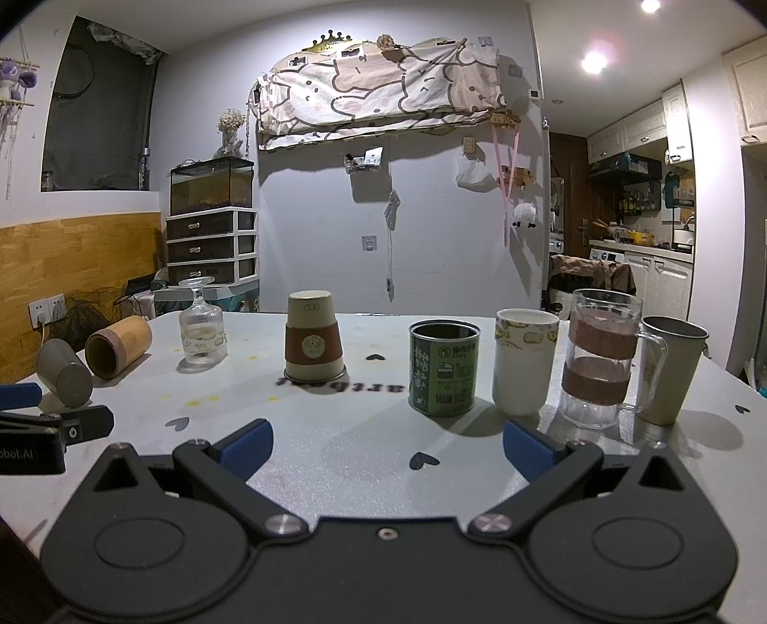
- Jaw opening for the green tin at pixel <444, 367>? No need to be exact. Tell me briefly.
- About 67 mm, judging by the image.
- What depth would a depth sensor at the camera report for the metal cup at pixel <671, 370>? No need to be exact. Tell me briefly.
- Roughly 265 mm from the viewpoint.
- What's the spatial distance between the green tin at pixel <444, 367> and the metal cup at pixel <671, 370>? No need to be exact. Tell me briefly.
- About 232 mm apart.
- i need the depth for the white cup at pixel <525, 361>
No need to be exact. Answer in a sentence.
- I'd estimate 316 mm.
